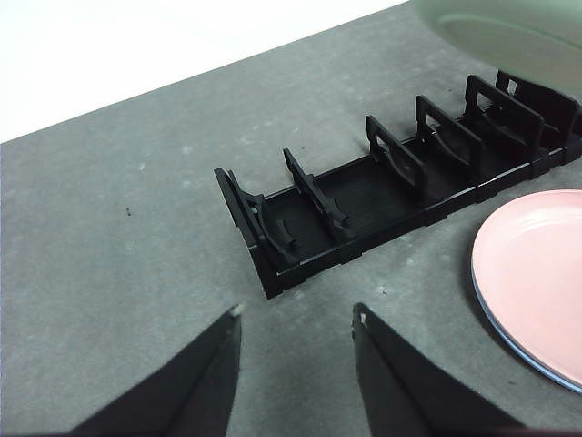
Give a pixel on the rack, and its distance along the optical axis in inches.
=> (390, 191), 18 inches
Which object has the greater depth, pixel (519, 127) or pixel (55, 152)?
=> It's pixel (55, 152).
